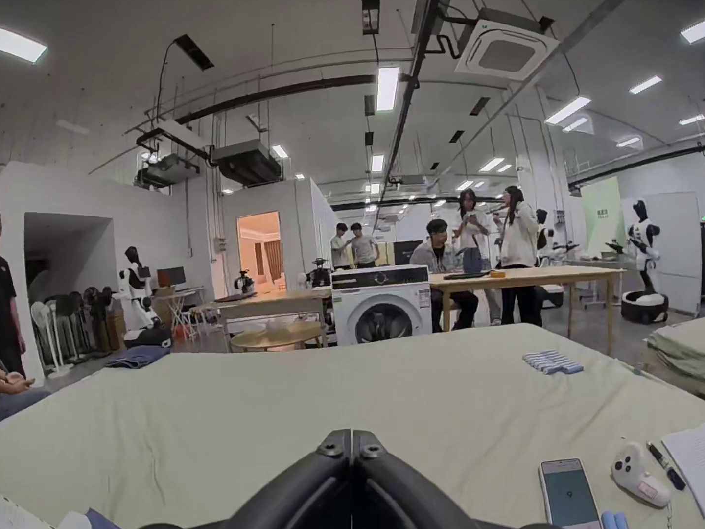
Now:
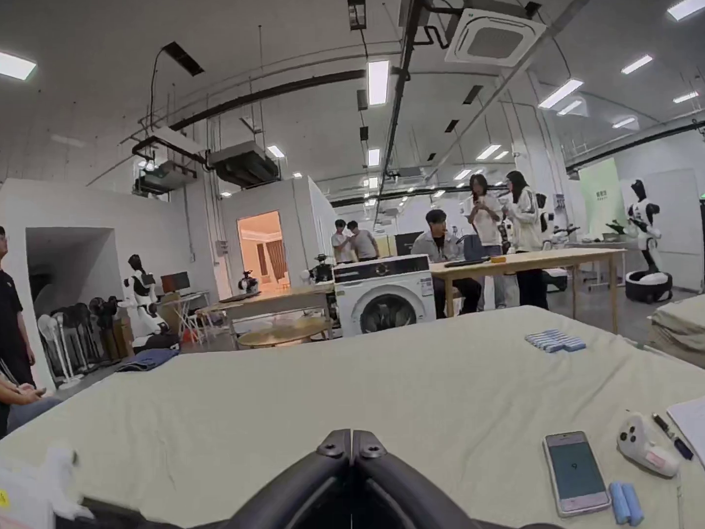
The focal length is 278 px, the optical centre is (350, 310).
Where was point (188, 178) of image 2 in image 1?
[191, 172]
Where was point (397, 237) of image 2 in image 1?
[396, 245]
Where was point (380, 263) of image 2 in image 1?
[379, 271]
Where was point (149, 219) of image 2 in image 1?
[149, 211]
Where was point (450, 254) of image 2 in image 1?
[449, 265]
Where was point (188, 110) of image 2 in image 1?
[195, 104]
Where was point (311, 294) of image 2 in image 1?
[307, 298]
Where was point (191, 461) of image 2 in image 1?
[181, 468]
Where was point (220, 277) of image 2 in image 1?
[216, 275]
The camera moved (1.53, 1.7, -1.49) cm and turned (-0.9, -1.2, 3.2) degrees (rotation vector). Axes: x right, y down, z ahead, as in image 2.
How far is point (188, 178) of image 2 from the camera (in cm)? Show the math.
In image 1: (191, 172)
Lens distortion: too large to triangulate
Estimated depth ~ 506.1 cm
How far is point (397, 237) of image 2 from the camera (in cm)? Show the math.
In image 1: (396, 245)
Lens distortion: small
With the camera's turn undone = (396, 245) rotated by (0.9, 1.2, -3.2) degrees = (398, 237)
Parallax in x = 398 - 397 = 1 px, too small to triangulate
Estimated depth ~ 811.5 cm
